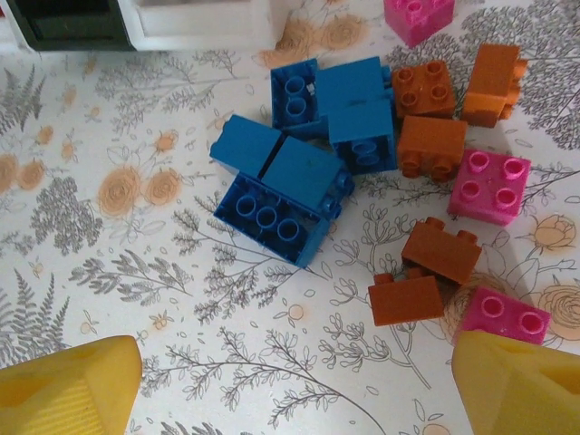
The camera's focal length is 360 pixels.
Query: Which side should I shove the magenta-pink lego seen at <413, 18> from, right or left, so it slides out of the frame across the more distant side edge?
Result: Right
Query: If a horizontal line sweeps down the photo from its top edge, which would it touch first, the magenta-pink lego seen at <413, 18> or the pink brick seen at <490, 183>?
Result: The magenta-pink lego
